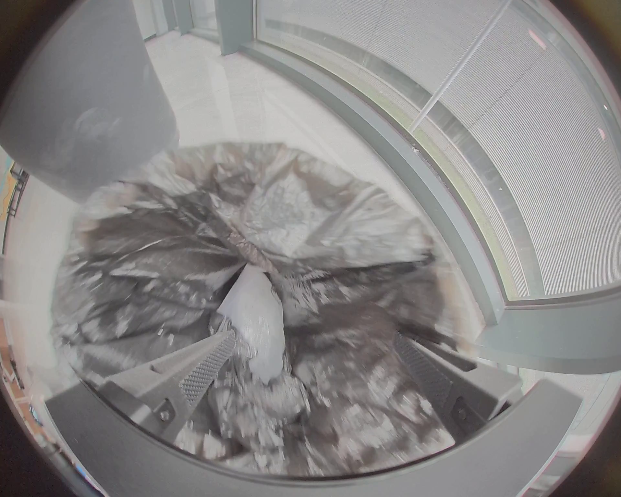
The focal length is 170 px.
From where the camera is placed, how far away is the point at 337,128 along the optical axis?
38.5cm

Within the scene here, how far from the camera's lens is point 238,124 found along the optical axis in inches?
13.66

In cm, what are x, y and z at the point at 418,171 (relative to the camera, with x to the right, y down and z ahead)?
(25.2, -17.9, 33.4)

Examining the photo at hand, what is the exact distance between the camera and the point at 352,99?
0.366 m

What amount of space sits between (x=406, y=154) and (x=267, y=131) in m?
0.338

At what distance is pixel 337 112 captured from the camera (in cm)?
39.4

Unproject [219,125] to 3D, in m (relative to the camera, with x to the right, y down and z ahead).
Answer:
(-0.231, -0.313, 0.339)

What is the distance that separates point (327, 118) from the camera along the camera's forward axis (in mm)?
390

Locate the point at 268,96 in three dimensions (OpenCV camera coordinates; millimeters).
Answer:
(-123, -450, 386)

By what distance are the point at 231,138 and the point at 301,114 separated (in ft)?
0.647

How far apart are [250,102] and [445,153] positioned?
21.23 inches

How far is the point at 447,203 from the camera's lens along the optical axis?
0.326m

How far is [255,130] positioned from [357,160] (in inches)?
10.14

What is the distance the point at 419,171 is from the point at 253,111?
1.475 ft

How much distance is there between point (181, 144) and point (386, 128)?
516mm

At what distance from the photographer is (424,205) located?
0.357 metres

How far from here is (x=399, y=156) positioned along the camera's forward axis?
0.342m

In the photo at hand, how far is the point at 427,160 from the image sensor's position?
34.5cm
